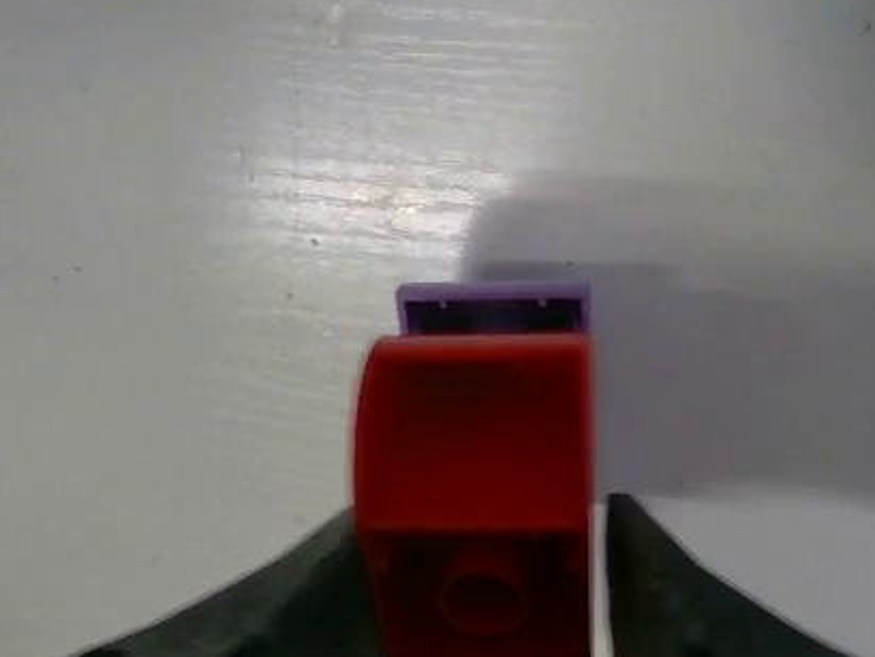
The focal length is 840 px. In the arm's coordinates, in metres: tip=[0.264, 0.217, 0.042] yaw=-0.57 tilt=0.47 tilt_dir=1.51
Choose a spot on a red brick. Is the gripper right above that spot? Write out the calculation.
Red brick: pixel (478, 467)
Where the gripper would land: (498, 513)
Gap right in the image ≈ 0.002 m
Gap up in the image ≈ 0.019 m
Image right, in the arm's axes = (cos(yaw), sin(yaw)) = (cos(-0.57), sin(-0.57)) = (0.842, -0.540)
Image up, in the arm's axes = (-sin(yaw), cos(yaw)) = (0.540, 0.842)
Move = gap right × image right + gap up × image up = 0.002 × (0.842, -0.540) + 0.019 × (0.540, 0.842) = (0.012, 0.015) m
Goal = tip + move = (0.264, 0.217) + (0.012, 0.015) = (0.276, 0.232) m
Distance to move = √(0.012² + 0.015²) = 0.019 m
Lined up (within 0.02 m)? 0.019 < 0.02, so yes
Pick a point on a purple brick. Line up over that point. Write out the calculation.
Purple brick: pixel (490, 300)
Where the gripper would land: (498, 513)
Gap right in the image ≈ -0.007 m
Gap up in the image ≈ 0.033 m
Image right, in the arm's axes = (cos(yaw), sin(yaw)) = (cos(-0.57), sin(-0.57)) = (0.842, -0.540)
Image up, in the arm's axes = (-sin(yaw), cos(yaw)) = (0.540, 0.842)
Move = gap right × image right + gap up × image up = -0.007 × (0.842, -0.540) + 0.033 × (0.540, 0.842) = (0.012, 0.032) m
Goal = tip + move = (0.264, 0.217) + (0.012, 0.032) = (0.276, 0.249) m
Distance to move = √(0.012² + 0.032²) = 0.034 m
Lined up to begin with (within 0.02 m)? 0.034 ≥ 0.02, so no
